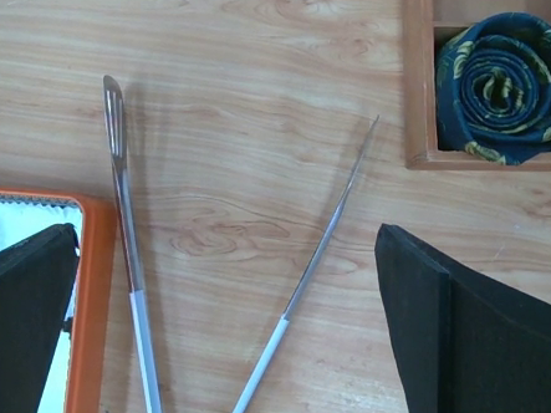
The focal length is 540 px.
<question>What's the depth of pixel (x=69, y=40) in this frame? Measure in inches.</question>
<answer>Approximately 15.0 inches.</answer>
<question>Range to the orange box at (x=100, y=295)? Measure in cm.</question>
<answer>Approximately 34.9 centimeters.</answer>
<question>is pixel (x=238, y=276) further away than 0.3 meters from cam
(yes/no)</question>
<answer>Yes.</answer>
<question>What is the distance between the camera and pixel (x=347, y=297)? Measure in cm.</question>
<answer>Approximately 37.3 centimeters.</answer>
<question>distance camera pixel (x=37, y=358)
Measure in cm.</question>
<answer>Approximately 12.3 centimeters.</answer>
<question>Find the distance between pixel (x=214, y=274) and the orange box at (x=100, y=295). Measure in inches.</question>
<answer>Approximately 3.0 inches.</answer>
